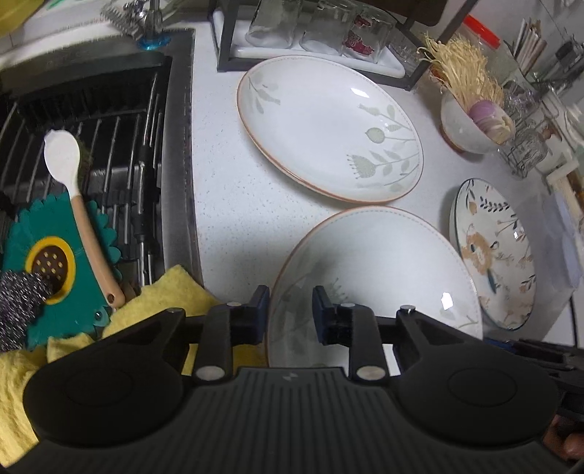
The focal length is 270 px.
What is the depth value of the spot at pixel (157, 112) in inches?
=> 8.8 inches
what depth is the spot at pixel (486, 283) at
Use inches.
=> 9.4 inches
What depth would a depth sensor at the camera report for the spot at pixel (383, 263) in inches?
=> 7.7 inches
